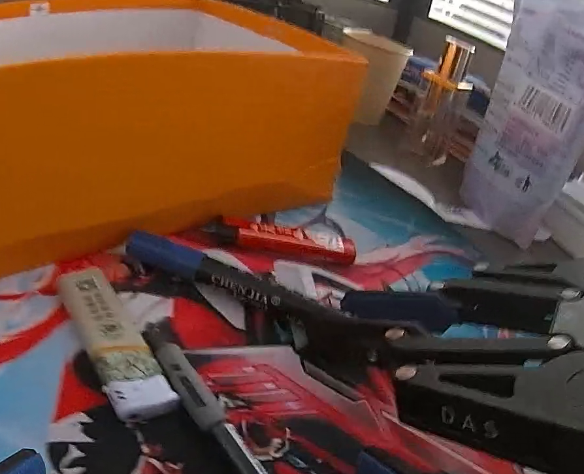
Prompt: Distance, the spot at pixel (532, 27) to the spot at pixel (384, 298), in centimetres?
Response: 29.4 centimetres.

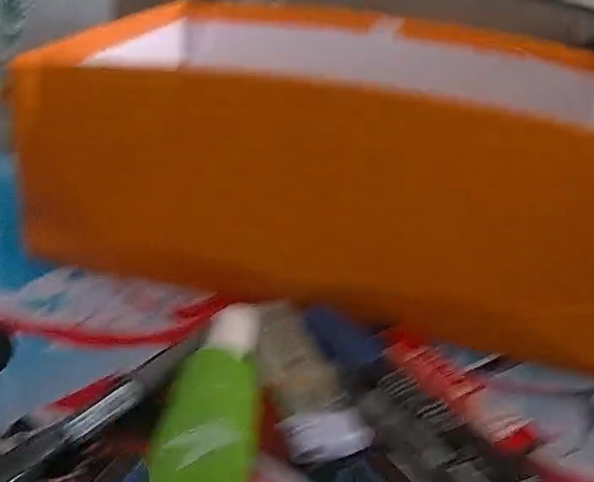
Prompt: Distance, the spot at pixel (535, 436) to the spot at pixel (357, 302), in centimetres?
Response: 9.0 centimetres.

